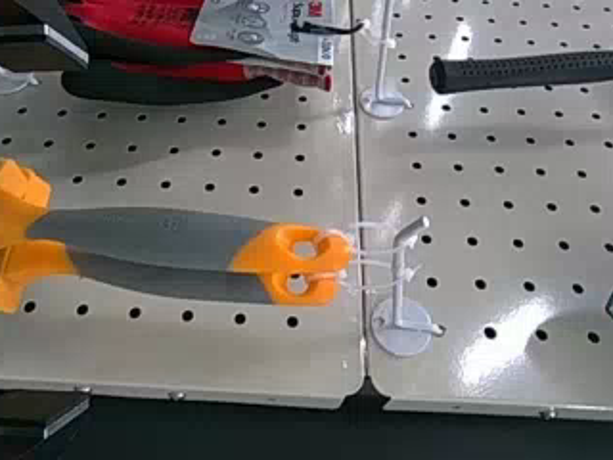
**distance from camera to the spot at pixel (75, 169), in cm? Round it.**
27 cm

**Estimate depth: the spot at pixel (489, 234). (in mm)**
266 mm

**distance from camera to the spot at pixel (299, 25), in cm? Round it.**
26 cm

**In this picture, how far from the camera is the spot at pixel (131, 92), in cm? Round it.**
29 cm

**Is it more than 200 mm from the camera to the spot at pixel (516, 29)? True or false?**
true

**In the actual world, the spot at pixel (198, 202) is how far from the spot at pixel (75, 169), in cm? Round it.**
9 cm

